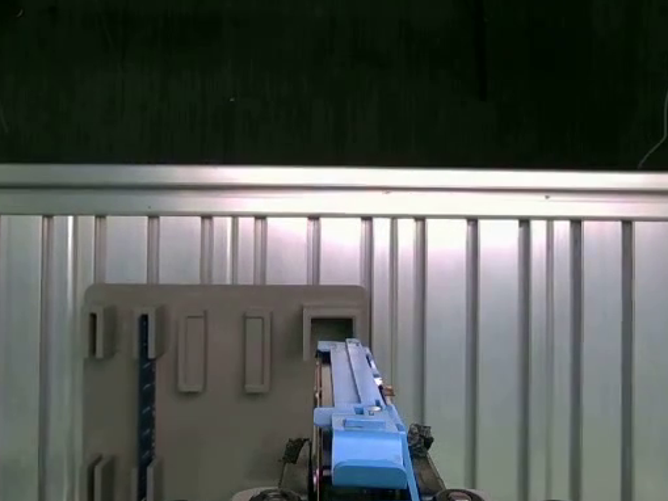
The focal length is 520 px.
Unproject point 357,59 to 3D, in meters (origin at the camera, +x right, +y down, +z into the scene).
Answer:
(0.055, -0.446, 1.205)

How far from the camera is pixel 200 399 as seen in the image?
37.2 cm

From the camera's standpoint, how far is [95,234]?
38.0 cm

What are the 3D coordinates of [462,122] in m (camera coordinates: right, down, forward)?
(0.301, -0.300, 1.215)

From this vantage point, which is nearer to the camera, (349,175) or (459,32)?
(349,175)

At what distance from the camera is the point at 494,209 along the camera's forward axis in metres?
0.392

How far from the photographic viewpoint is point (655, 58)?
4.062ft

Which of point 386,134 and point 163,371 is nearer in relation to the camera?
point 163,371

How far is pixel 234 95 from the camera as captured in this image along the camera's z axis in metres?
1.199

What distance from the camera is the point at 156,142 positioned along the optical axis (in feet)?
3.924

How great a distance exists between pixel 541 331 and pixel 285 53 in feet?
3.273

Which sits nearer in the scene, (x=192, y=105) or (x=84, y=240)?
(x=84, y=240)

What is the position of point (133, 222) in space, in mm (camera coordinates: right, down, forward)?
(-149, -21, 380)

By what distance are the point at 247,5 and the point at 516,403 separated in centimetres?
110.9

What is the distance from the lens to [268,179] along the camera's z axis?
383 millimetres

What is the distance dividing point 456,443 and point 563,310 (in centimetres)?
12.9

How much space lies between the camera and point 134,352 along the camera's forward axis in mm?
358

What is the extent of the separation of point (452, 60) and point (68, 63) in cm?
89.7

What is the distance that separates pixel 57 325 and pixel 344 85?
0.964m

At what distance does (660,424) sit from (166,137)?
1.098 metres

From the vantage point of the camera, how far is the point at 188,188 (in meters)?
0.381
